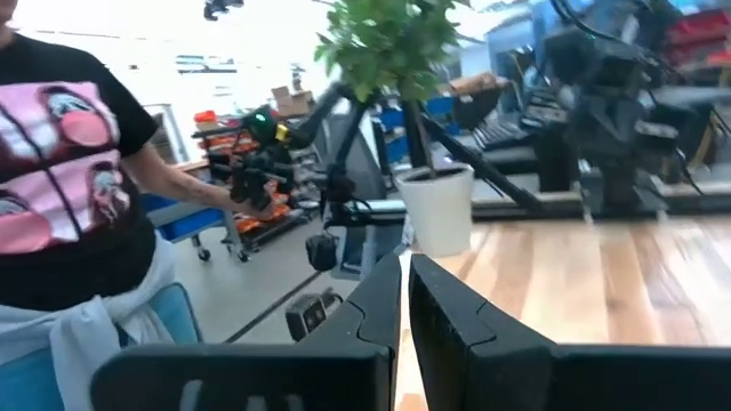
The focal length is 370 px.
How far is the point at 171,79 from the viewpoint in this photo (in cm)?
438.5

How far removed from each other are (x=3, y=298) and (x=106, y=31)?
14.767ft

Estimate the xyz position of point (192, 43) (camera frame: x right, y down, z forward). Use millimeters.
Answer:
(-2163, -2004, 4516)

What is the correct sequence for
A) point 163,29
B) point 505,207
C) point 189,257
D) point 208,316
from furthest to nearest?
point 163,29, point 189,257, point 208,316, point 505,207

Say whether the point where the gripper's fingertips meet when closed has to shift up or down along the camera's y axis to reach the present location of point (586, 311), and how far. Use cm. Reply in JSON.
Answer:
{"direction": "down", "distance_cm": 10.0}

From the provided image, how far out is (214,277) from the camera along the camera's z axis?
3.135 m

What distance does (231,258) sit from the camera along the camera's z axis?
3.507 metres

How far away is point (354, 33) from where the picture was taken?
541 millimetres

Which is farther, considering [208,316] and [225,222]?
[225,222]

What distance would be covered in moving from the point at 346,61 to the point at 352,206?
1.702ft

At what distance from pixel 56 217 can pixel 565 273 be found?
2.561 feet

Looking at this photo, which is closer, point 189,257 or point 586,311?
point 586,311

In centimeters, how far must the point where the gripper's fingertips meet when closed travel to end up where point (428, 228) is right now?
54.9

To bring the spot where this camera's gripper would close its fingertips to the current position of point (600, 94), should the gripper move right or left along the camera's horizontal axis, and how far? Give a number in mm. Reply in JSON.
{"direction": "right", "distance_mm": 268}

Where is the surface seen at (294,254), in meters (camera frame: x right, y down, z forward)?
(-0.677, 0.412, 3.350)

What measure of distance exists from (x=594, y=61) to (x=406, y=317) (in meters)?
0.400

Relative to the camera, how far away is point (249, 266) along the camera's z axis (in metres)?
3.232

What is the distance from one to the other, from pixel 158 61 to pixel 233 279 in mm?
2932

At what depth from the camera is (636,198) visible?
634mm

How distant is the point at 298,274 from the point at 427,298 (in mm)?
2884

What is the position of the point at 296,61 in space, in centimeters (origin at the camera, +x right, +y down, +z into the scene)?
(-96.7, -194.2, 491.1)

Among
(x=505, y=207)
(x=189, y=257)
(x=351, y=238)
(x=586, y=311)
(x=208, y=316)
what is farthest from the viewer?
(x=189, y=257)

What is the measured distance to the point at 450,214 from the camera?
63.5 cm

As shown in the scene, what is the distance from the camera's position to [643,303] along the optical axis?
418 mm

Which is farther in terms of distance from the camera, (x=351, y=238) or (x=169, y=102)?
(x=169, y=102)

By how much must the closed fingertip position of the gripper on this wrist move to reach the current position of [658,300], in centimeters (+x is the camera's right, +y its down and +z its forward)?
(31.6, 8.6, 30.8)

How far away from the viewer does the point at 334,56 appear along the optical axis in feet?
1.831
